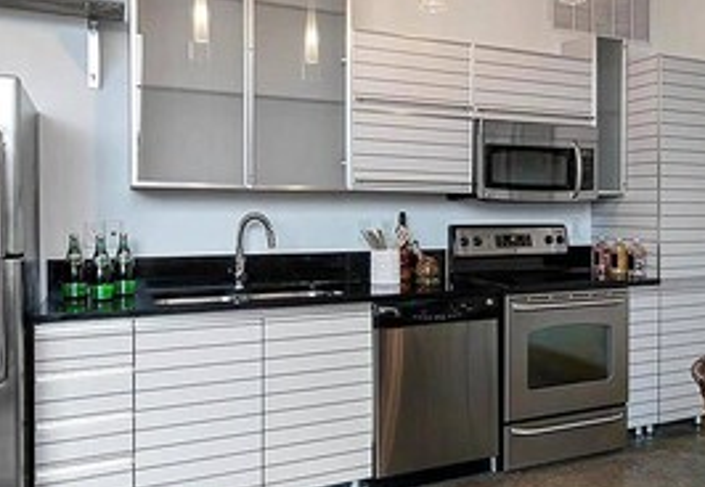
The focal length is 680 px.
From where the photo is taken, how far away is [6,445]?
266cm

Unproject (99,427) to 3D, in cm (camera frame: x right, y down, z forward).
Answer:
(-92, 69, 295)

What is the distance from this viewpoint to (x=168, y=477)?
3044 mm

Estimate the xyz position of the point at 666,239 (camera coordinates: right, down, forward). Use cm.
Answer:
(185, -2, 367)

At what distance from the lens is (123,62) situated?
3459mm

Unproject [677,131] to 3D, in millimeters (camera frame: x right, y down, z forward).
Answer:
(1929, -666, 3644)

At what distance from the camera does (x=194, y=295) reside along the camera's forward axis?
3.44 metres

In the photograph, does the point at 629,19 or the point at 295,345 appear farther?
the point at 629,19

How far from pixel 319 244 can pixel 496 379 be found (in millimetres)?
1202

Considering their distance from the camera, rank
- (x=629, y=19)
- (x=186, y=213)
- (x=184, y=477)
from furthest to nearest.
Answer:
(x=629, y=19) > (x=186, y=213) > (x=184, y=477)

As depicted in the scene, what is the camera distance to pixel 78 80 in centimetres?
343

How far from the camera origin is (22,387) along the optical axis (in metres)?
2.70

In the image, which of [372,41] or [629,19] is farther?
[629,19]

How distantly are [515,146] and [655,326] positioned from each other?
52.6 inches

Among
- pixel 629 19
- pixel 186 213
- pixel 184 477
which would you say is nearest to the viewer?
pixel 184 477

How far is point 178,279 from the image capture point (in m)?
3.59

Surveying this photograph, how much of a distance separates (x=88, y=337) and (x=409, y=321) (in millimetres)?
1314

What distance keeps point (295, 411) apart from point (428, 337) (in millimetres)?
678

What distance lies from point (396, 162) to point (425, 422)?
1319 mm

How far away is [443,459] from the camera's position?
3.36 metres

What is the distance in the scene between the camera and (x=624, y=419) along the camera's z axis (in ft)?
11.9

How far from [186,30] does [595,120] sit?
2.32 meters

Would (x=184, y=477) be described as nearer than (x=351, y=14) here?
Yes
